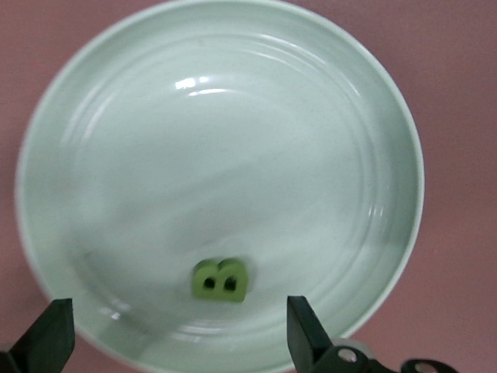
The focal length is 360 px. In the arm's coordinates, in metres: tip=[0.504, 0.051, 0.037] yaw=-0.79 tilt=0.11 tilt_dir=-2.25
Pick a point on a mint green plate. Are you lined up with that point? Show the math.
Mint green plate: pixel (225, 125)
Spot straight below the gripper: (183, 259)
Offset right in the picture ≈ 0.024 m
Offset up in the picture ≈ 0.076 m
Picture right, in the arm's axes = (cos(yaw), sin(yaw)) = (cos(-0.79), sin(-0.79)) = (0.704, -0.710)
Picture up, in the arm's axes = (-sin(yaw), cos(yaw)) = (0.710, 0.704)
Move = offset right · picture right + offset up · picture up = 0.024 · (0.704, -0.710) + 0.076 · (0.710, 0.704) = (0.071, 0.036) m
Goal = tip + move = (0.504, 0.051) + (0.071, 0.036) = (0.575, 0.087) m
Distance to move = √(0.071² + 0.036²) = 0.080 m
Lined up (within 0.02 m)? 0.080 ≥ 0.02, so no
